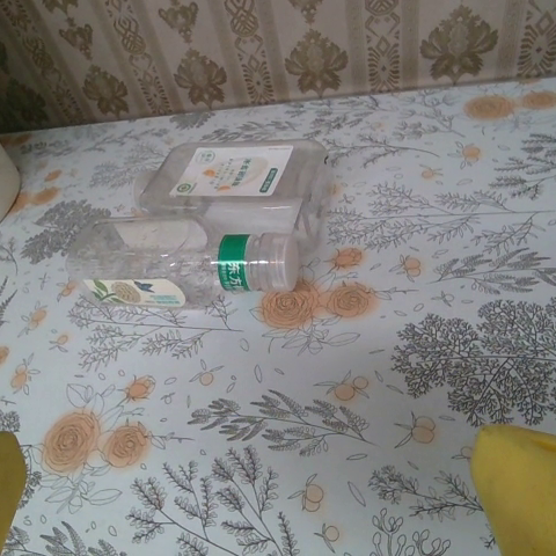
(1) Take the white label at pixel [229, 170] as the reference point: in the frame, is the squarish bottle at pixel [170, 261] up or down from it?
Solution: down
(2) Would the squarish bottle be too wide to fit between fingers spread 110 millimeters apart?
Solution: No
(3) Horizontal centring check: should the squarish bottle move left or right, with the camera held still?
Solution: right
